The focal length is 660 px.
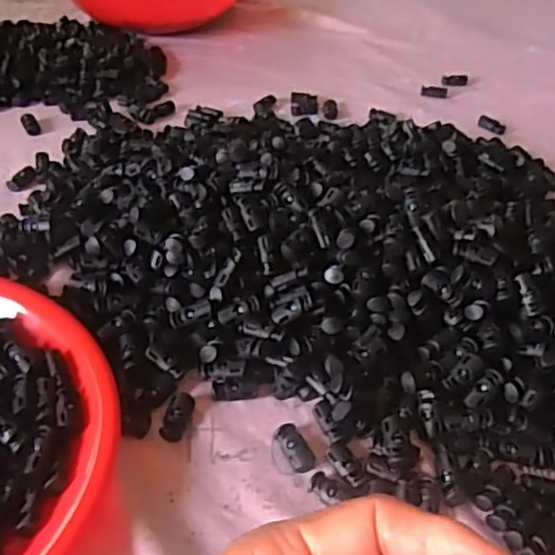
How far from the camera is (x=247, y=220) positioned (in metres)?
0.438

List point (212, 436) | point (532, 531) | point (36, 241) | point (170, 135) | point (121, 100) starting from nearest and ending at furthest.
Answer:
point (532, 531), point (212, 436), point (36, 241), point (170, 135), point (121, 100)

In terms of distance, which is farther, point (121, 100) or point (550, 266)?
point (121, 100)

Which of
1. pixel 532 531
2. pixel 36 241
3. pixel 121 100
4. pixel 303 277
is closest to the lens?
pixel 532 531

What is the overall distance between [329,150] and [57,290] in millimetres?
265

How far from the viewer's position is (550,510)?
350 millimetres

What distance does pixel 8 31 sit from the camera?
0.682m

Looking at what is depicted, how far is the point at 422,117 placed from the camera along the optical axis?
663 millimetres

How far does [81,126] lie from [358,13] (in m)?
0.415

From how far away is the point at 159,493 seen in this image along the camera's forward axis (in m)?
0.349

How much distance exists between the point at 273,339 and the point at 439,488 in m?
0.123

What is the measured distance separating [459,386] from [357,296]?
80 millimetres

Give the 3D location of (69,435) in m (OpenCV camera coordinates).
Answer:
(-0.110, 0.084, 0.346)

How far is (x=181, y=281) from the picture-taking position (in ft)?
1.410

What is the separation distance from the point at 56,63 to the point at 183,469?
18.07 inches

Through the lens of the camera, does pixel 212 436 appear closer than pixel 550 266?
Yes

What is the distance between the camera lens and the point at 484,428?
14.87 inches

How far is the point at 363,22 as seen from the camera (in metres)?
0.822

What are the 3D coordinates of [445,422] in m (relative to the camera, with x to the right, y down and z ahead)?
(0.094, 0.082, 0.378)

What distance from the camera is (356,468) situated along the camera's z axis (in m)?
0.363

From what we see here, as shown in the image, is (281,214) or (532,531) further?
(281,214)

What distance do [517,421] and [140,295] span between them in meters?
0.241

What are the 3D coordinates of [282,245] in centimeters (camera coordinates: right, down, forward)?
(0.3, -2.0, 42.2)
